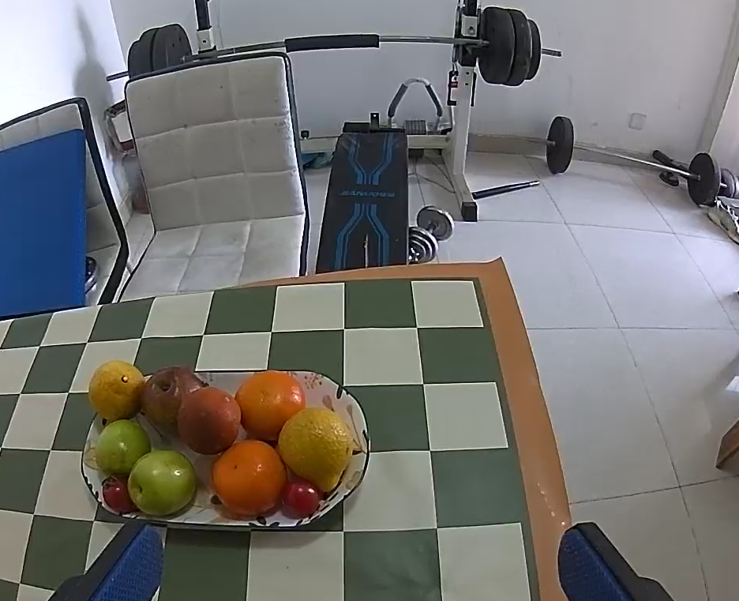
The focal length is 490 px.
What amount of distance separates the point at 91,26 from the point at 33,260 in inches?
49.97

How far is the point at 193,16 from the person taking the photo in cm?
177.7

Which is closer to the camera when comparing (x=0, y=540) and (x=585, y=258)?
(x=0, y=540)

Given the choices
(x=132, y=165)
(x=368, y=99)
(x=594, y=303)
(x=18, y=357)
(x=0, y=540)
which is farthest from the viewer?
(x=368, y=99)

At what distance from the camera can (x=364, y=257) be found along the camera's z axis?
1.55 m

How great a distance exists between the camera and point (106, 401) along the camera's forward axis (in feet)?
1.28

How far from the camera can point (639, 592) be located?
2.62 inches

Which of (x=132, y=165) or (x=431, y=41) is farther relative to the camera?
(x=132, y=165)

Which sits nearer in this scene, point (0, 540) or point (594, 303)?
point (0, 540)

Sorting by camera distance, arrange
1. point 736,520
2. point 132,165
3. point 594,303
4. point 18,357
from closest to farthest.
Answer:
point 18,357, point 736,520, point 594,303, point 132,165

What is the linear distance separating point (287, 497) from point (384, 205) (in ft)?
4.63

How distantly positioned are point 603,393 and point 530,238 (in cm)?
74.3

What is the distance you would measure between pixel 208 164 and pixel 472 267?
30.40 inches

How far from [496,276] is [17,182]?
1.09 metres

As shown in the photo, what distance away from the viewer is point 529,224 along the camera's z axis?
1919mm

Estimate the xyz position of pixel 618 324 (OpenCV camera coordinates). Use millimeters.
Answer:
(862, 55, 1529)

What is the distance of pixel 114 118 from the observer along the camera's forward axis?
178.9 cm

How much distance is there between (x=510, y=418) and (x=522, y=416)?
0.01 metres

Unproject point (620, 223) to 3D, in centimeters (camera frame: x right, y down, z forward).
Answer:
(112.7, -38.6, 197.8)

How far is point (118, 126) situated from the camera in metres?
1.83

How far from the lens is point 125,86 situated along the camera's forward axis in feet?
3.16

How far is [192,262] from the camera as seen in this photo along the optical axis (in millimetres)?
1086

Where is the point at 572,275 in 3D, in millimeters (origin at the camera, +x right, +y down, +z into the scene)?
(748, -115, 1698)
